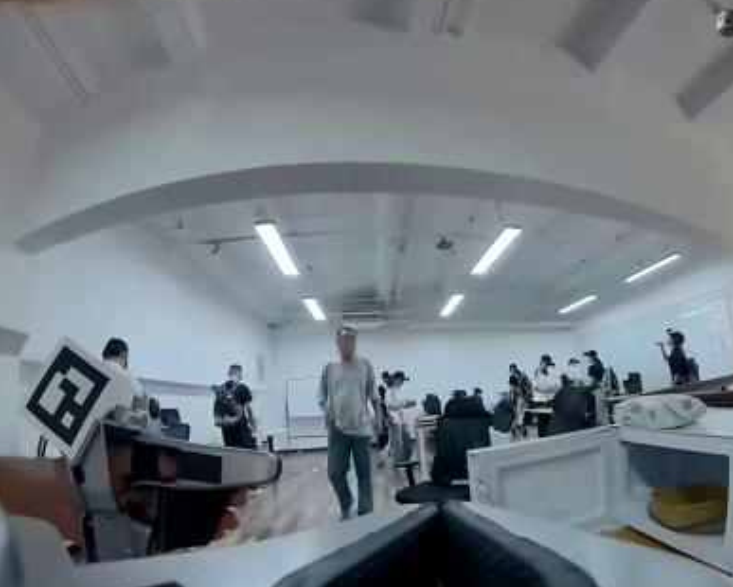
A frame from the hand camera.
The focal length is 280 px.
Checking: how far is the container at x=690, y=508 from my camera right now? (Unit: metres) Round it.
0.2
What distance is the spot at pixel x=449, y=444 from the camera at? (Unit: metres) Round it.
1.9
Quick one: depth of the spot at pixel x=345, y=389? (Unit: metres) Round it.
2.4
